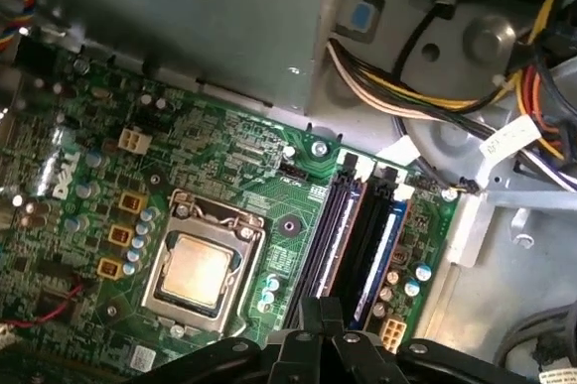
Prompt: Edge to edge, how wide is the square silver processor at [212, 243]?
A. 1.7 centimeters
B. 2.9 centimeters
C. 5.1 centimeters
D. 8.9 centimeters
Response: C

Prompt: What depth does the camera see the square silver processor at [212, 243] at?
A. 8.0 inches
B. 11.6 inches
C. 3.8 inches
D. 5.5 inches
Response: A

